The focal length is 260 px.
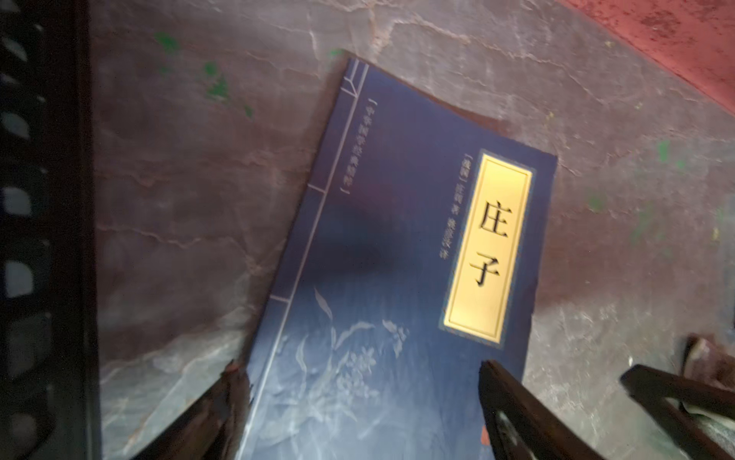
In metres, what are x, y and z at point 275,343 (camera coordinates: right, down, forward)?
(-0.039, 0.048, 0.114)

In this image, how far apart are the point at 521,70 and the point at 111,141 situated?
248 mm

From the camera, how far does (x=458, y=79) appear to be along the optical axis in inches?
6.66

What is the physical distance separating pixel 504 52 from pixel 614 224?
178mm

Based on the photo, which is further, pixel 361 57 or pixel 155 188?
pixel 361 57

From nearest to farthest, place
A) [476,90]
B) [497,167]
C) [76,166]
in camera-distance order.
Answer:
1. [76,166]
2. [497,167]
3. [476,90]

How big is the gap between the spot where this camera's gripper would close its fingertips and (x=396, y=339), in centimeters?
3.7

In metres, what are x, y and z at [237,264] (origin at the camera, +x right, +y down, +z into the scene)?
(-0.058, 0.016, 0.117)

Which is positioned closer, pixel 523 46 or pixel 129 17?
pixel 129 17

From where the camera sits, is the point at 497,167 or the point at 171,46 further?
the point at 497,167

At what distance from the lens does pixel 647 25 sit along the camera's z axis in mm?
258

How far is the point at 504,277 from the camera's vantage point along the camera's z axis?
0.459 ft

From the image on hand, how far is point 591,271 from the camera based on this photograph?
220 mm

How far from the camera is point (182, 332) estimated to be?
4.27 inches

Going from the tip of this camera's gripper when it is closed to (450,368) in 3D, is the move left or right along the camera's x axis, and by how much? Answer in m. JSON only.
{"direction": "right", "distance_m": 0.043}

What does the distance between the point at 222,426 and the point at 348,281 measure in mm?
67

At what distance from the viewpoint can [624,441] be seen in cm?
23.3

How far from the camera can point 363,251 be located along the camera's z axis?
0.128 metres

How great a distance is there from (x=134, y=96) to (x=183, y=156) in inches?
1.08

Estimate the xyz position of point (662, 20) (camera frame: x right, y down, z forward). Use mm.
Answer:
(291, -190, 252)

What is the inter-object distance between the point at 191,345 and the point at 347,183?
9.7 centimetres

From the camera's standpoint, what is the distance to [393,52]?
0.151 meters

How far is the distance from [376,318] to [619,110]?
11.71 inches

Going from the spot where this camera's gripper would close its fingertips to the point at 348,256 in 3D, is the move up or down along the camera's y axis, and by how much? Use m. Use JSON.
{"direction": "up", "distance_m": 0.037}

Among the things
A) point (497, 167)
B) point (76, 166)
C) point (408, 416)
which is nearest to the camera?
point (76, 166)

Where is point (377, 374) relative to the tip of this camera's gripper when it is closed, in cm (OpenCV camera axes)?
(0.6, 1.5, 2.9)

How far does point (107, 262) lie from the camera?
0.328ft
